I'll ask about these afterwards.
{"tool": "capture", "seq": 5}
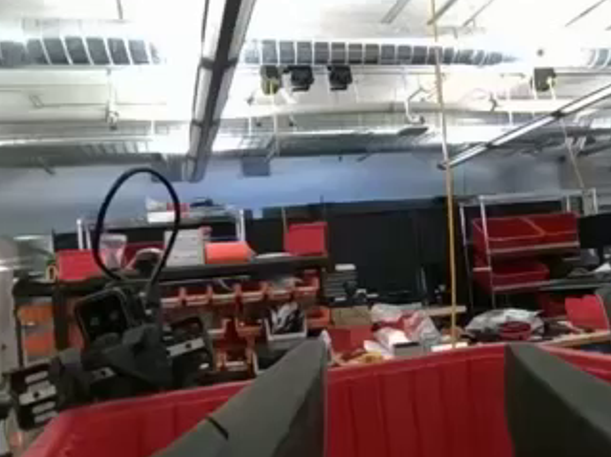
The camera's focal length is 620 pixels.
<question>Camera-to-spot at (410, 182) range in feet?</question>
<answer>18.4 ft</answer>
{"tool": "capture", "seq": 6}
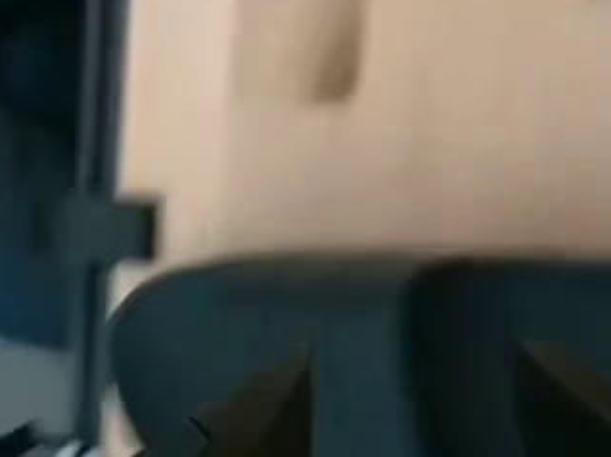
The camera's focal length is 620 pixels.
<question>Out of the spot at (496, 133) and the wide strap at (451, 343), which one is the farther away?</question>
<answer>The spot at (496, 133)</answer>
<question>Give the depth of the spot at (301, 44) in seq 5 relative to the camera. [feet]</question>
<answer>13.6 ft</answer>
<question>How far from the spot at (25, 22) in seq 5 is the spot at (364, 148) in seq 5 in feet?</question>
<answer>9.4 ft</answer>
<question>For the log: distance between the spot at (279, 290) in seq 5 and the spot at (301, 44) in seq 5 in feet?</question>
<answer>7.5 ft</answer>
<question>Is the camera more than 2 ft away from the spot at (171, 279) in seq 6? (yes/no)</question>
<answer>No</answer>
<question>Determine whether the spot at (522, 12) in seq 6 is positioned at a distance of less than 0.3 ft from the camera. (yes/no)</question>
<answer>No</answer>
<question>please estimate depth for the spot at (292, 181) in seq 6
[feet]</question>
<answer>0.7 ft</answer>
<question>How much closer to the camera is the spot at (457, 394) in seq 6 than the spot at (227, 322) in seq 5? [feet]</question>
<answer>7.3 ft</answer>
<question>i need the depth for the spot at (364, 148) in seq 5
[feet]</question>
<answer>18.4 ft</answer>
